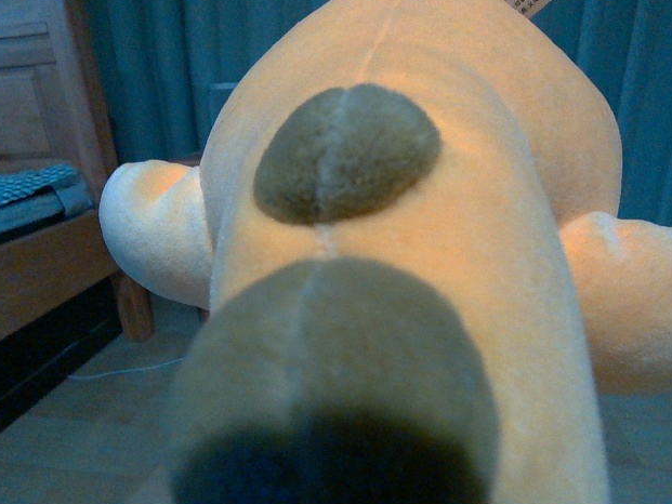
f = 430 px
### Taking the point at [312, 297] as the closer one, how much farther is the point at [666, 268]? Measure in cm.
3.0 centimetres

### Estimate the distance between the camera and the point at [253, 359].
A) 2.0 centimetres B) 2.8 centimetres C) 6.0 centimetres D) 4.1 centimetres
C

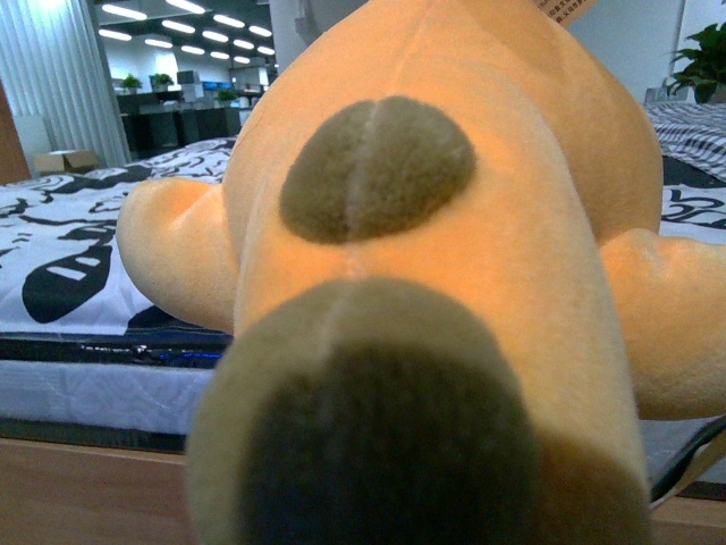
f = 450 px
### Estimate the distance between the camera and the point at [658, 342].
A) 9.1 centimetres B) 53.7 centimetres C) 16.4 centimetres D) 29.7 centimetres
A

